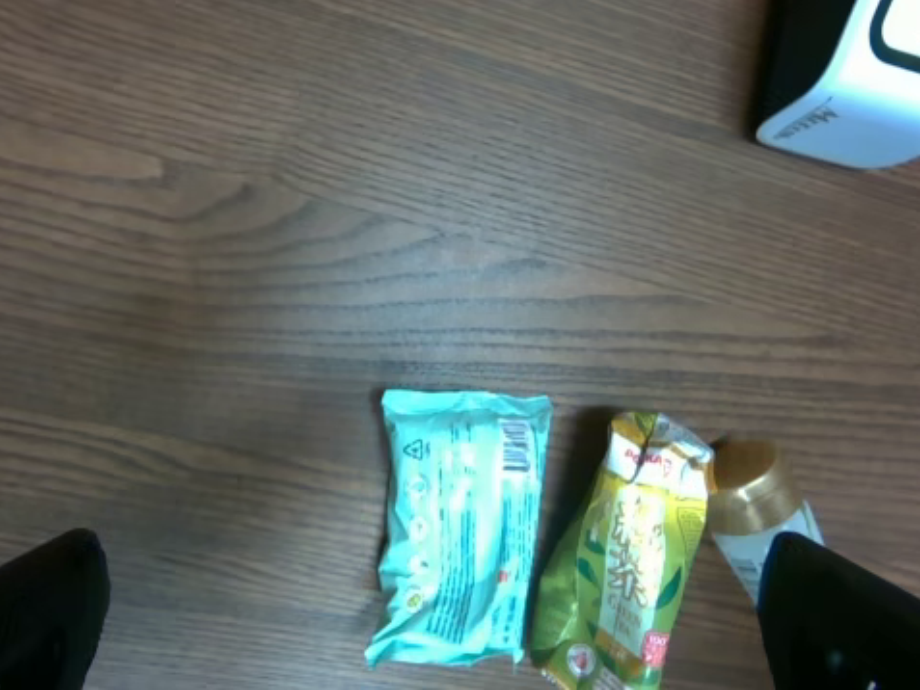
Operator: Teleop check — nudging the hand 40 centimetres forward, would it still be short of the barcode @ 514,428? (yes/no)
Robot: no
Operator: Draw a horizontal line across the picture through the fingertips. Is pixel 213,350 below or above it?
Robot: In the picture, pixel 213,350 is above the fingertips.
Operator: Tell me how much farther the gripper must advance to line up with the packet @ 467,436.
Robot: Approximately 17.0 centimetres.
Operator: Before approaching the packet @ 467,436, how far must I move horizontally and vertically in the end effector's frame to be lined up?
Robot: The in-plane displacement from the gripper axis to the packet @ 467,436 amounts to 1.9 centimetres right and 9.2 centimetres down.
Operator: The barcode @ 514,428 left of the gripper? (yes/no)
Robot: no
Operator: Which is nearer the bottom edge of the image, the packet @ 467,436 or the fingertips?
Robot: The fingertips are closer to the bottom edge than the packet @ 467,436.
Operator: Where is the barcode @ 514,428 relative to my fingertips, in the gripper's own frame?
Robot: Move the gripper 4.2 centimetres right, 9.3 centimetres down and 17.8 centimetres forward.
